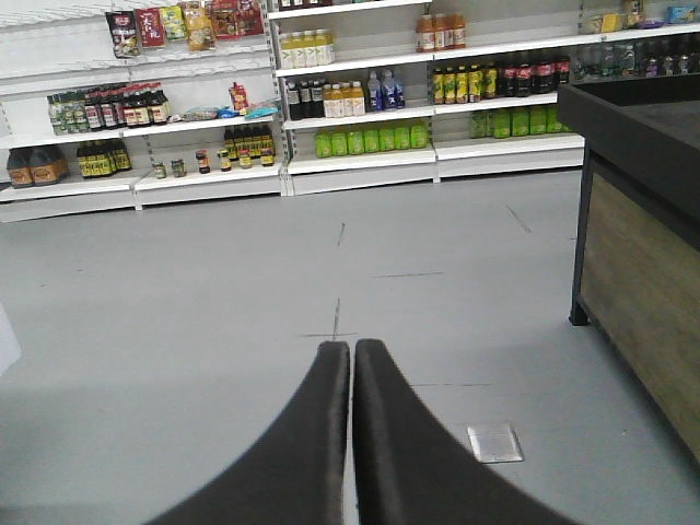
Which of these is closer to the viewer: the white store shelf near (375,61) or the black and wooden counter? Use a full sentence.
Between the white store shelf near (375,61) and the black and wooden counter, the one closer to the camera is the black and wooden counter.
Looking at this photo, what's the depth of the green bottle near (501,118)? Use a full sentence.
From the viewpoint of this photo, the green bottle near (501,118) is 3.317m away.
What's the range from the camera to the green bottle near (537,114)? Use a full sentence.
The green bottle near (537,114) appears at a camera distance of 3.295m.
